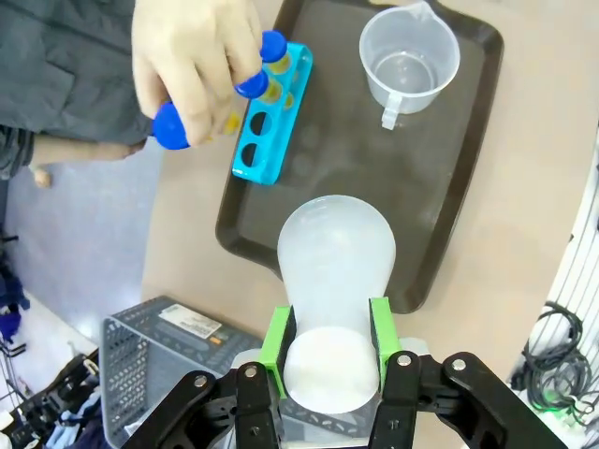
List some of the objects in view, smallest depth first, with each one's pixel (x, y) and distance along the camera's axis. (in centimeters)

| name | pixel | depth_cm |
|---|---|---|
| blue test tube rack | [265, 136] | 37.5 |
| clear plastic measuring cup | [408, 54] | 37.6 |
| brown tray | [417, 174] | 40.0 |
| black cable | [559, 377] | 50.0 |
| gray plastic basket | [143, 355] | 52.8 |

